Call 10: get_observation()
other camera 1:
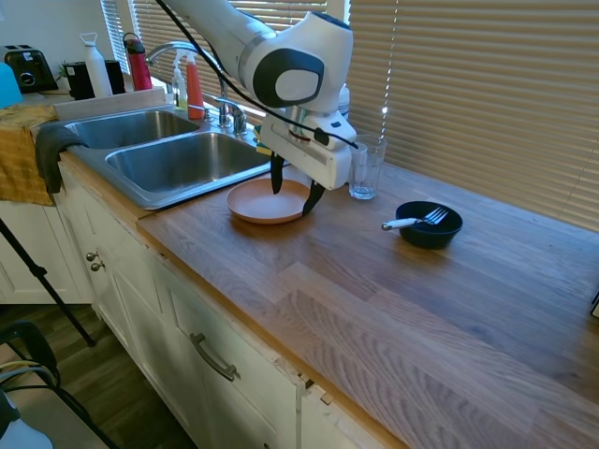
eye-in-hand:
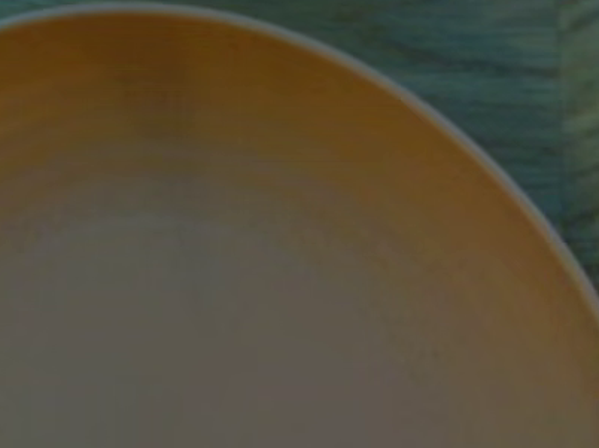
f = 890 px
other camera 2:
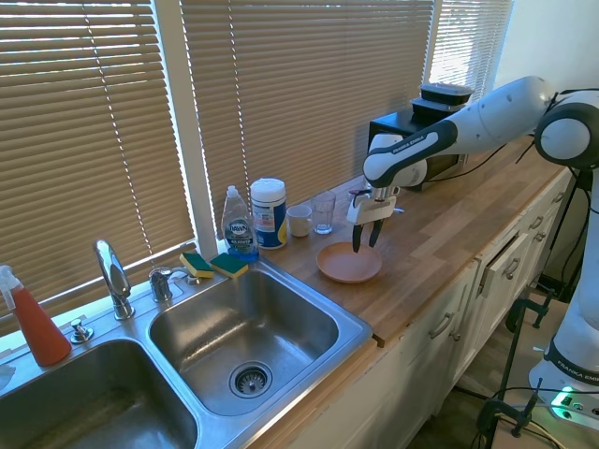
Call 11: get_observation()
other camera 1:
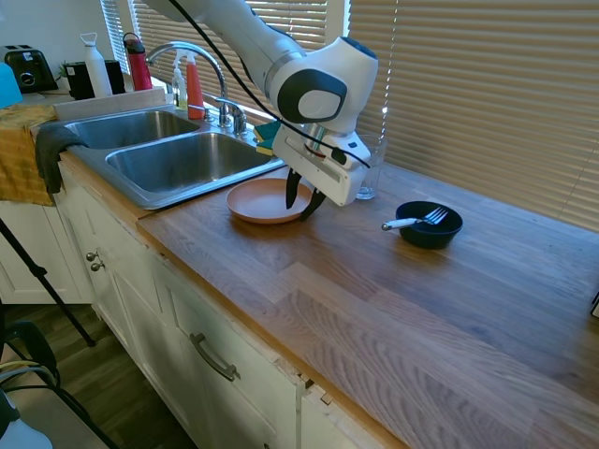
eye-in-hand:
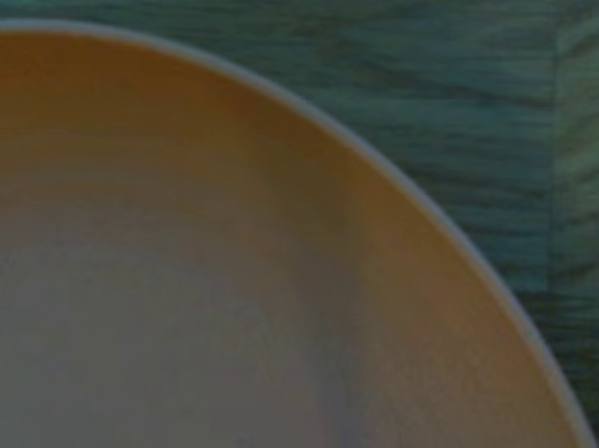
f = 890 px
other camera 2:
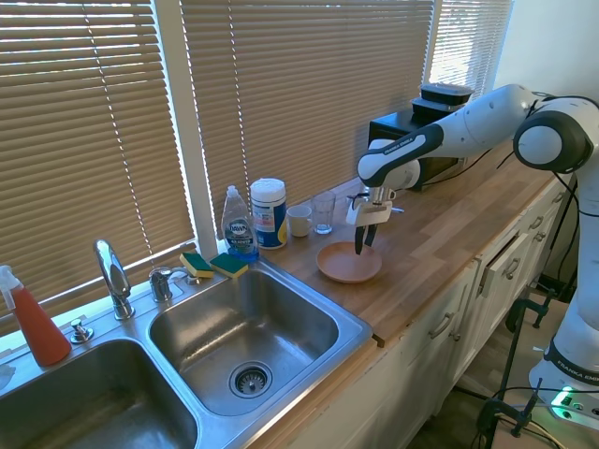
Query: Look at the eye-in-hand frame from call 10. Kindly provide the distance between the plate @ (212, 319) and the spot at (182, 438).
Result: 25 mm
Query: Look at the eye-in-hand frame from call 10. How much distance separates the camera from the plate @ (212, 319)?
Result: 185 mm
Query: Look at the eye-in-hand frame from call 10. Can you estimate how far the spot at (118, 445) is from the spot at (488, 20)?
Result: 116 mm
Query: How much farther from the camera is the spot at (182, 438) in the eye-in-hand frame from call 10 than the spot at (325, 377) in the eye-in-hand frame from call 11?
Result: 25 mm
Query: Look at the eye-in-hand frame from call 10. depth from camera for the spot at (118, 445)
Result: 188 mm
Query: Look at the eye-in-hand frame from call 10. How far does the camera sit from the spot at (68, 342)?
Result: 190 mm
